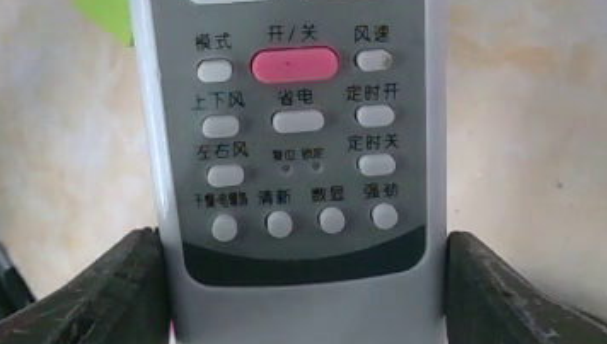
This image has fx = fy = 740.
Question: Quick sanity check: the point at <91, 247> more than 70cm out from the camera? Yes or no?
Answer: no

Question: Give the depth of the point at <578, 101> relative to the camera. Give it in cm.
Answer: 21.3cm

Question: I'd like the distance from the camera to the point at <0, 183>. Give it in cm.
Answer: 41.8cm

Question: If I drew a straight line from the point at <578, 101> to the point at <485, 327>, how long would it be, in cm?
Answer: 12.5cm

